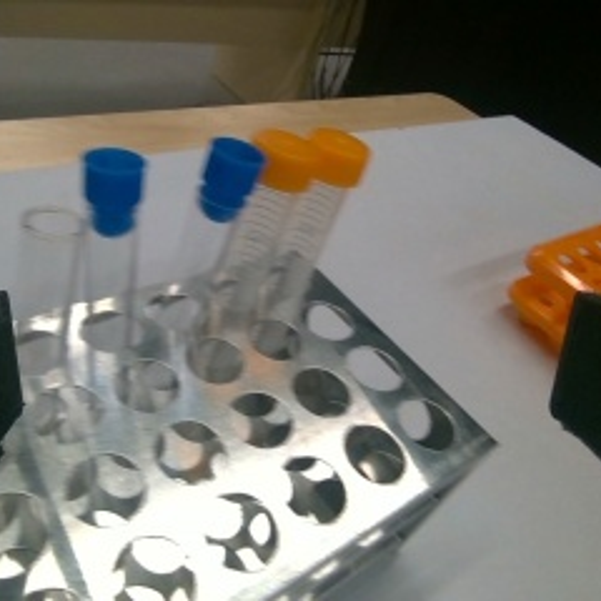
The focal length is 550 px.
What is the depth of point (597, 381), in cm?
8.3
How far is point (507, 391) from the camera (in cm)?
29.2
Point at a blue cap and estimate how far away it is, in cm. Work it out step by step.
Pixel: (116, 166)
Edge pixels: (113, 148), (113, 234)
Apparent size = 234 - 148 = 86 px
Physical size ≈ 2.2 cm
Distance from the camera = focal length * physical size / apparent size = 550 * 2.2 / 86 = 14.1 cm
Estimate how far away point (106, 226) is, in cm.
14.1
